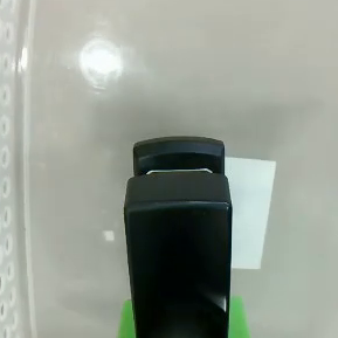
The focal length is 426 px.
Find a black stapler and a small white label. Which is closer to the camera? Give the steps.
Black stapler: at (178, 304), depth ≈ 10.9 cm
Small white label: at (253, 214), depth ≈ 18.4 cm
Compare the depths: 10.9 < 18.4
Closer to the camera: black stapler
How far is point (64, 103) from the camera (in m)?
0.163
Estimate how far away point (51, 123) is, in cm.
16.5
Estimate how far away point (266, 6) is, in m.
0.160
